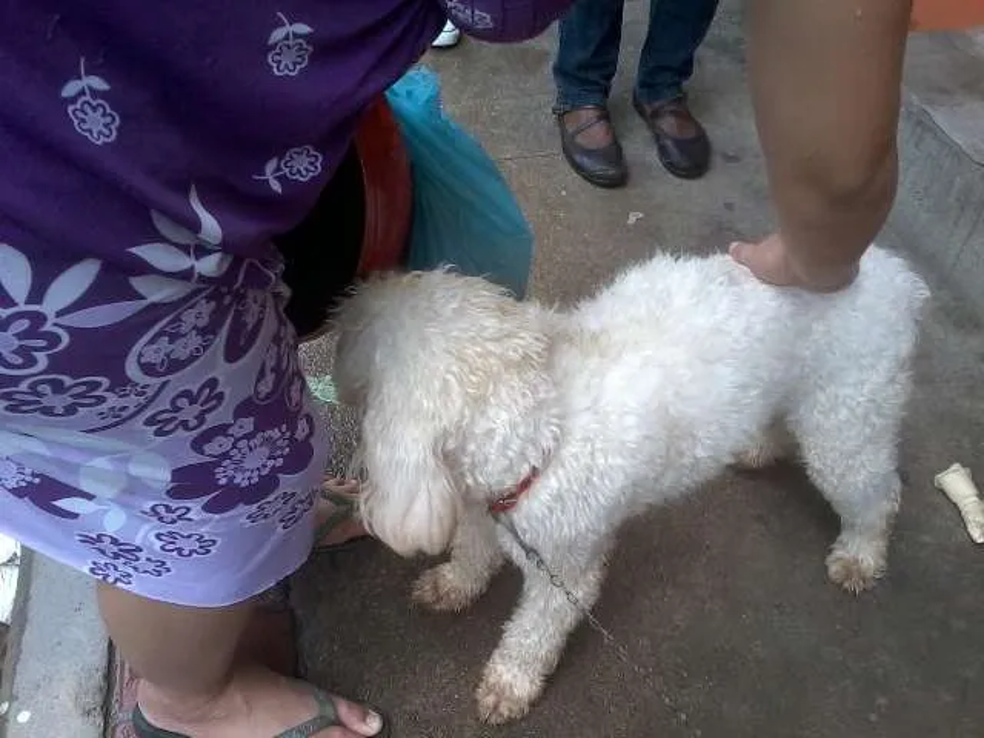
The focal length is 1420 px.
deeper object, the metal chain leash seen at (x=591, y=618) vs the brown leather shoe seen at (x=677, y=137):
the brown leather shoe
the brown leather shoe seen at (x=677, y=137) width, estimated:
0.09 m
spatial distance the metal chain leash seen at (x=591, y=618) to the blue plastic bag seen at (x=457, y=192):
0.57 m
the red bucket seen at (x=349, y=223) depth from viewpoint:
1.47 m
